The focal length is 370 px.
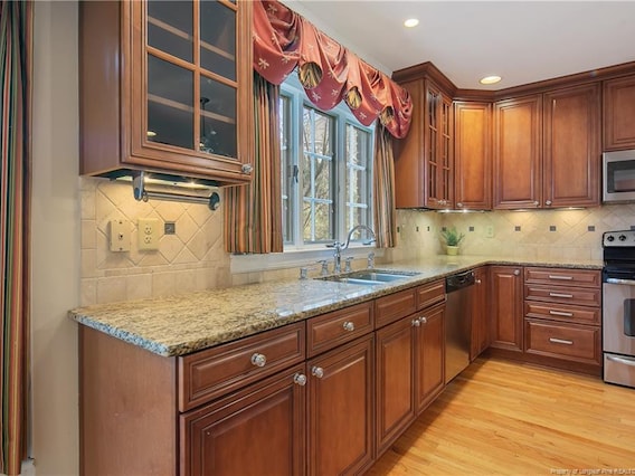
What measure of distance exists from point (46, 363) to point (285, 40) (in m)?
1.74

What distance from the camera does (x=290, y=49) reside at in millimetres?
1929

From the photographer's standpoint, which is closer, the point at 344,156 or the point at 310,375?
the point at 310,375

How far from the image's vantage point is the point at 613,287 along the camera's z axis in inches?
112

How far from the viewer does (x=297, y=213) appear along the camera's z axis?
238cm

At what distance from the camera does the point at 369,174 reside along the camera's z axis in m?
3.12

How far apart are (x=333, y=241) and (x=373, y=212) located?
43 centimetres

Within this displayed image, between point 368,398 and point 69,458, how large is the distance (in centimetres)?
118

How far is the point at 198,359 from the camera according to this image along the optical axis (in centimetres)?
99

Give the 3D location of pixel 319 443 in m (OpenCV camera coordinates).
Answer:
(0.01, 0.78, 1.42)

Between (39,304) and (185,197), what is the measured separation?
61 centimetres

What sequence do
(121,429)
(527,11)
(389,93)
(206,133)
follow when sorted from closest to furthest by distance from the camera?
(121,429) < (206,133) < (527,11) < (389,93)

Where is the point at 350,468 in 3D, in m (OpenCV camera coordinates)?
(0.14, 0.98, 1.60)

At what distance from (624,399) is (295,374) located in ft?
8.78

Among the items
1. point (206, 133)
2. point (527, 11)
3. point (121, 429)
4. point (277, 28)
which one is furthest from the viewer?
point (527, 11)

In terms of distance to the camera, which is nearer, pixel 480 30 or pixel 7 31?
pixel 7 31

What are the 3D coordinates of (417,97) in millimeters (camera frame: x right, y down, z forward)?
(828, -1161, 3108)

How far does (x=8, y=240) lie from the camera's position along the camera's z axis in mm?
1149

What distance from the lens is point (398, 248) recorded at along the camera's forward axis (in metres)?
3.34

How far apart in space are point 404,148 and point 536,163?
133 cm

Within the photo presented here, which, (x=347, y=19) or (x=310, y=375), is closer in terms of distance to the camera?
(x=310, y=375)

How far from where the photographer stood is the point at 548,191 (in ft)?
11.2

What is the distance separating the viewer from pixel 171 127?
1.26 metres
